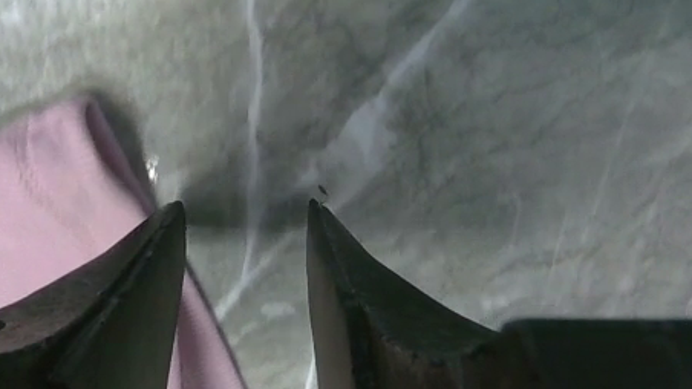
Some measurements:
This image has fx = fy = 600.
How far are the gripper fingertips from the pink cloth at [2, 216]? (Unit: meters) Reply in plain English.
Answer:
Around 0.06m, I'd say.
